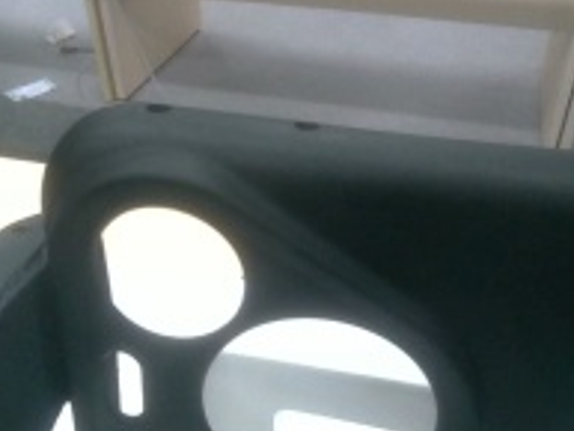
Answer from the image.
<question>What is the distance between the camera and the surface at 429,277?
(A) 0.07 metres
(B) 0.02 metres
(C) 0.01 metres
(D) 0.04 metres</question>
<answer>(A)</answer>
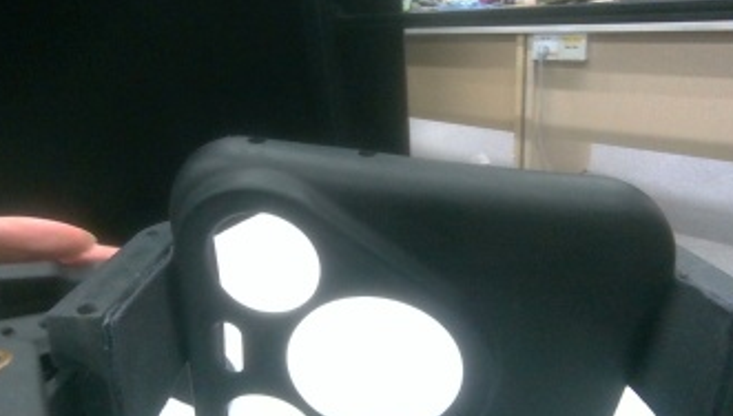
<question>What is the distance between the camera and the surface at 271,96?
(A) 0.74 metres
(B) 3.00 metres
(C) 1.49 metres</question>
<answer>(C)</answer>
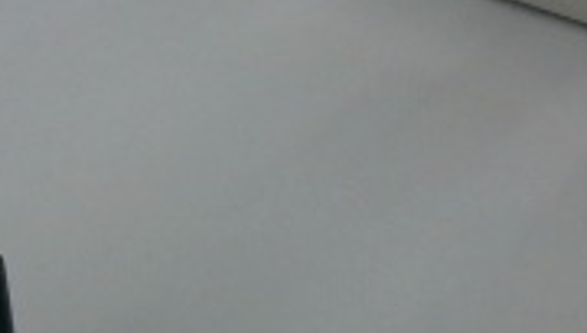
<question>What is the distance between the camera and the surface at 526,37?
(A) 0.35 metres
(B) 0.56 metres</question>
<answer>(A)</answer>
